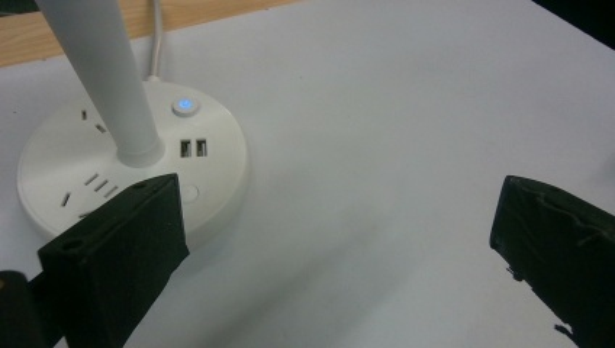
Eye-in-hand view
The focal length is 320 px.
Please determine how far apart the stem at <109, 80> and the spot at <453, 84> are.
The spot at <453, 84> lies at a distance from the stem at <109, 80> of about 11.8in.

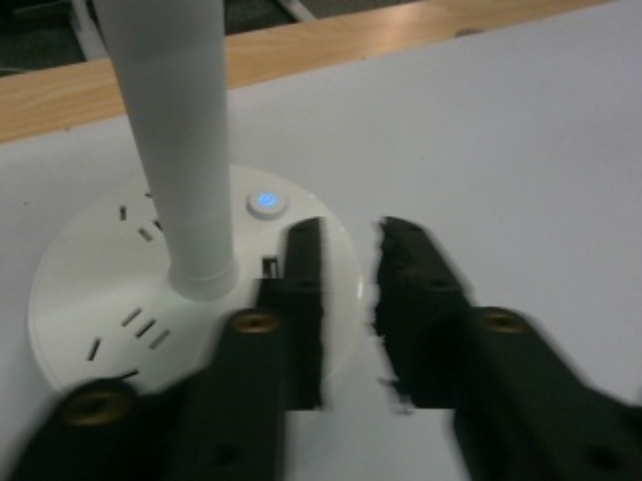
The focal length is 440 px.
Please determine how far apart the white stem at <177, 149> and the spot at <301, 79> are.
The spot at <301, 79> lies at a distance from the white stem at <177, 149> of about 8.2in.

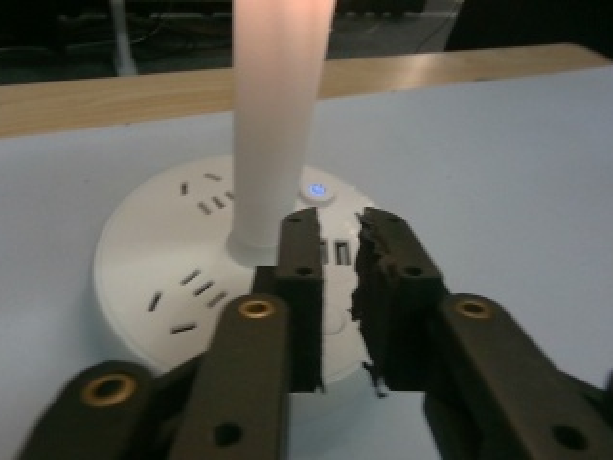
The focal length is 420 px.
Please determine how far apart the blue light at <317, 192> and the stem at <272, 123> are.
The stem at <272, 123> lies at a distance from the blue light at <317, 192> of about 2.9in.

